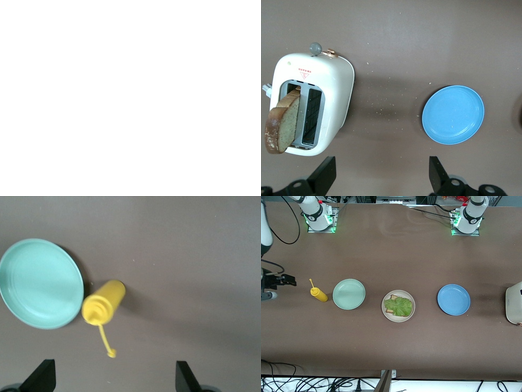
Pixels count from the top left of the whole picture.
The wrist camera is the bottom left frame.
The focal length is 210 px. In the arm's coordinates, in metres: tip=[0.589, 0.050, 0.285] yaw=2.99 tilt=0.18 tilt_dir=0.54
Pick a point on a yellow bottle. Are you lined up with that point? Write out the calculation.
Yellow bottle: at (104, 302)
Where the gripper would land: (143, 287)
Offset right in the picture ~ -0.051 m
Offset up in the picture ~ 0.006 m (measured parallel to the ground, though from here the point appears below the landing spot)
Picture right, in the arm's axes = (cos(yaw), sin(yaw)) = (cos(2.99), sin(2.99)) = (-0.989, 0.151)
Picture up, in the arm's axes = (-sin(yaw), cos(yaw)) = (-0.151, -0.989)
Move = offset right * picture right + offset up * picture up = -0.051 * (-0.989, 0.151) + 0.006 * (-0.151, -0.989) = (0.050, -0.014) m
New position = tip + move = (0.589, 0.050) + (0.050, -0.014) = (0.639, 0.036) m
Distance to move = sqrt(0.050**2 + (-0.014)**2) = 0.052 m
Lined up (within 0.02 m)? 0.052 >= 0.02, so no
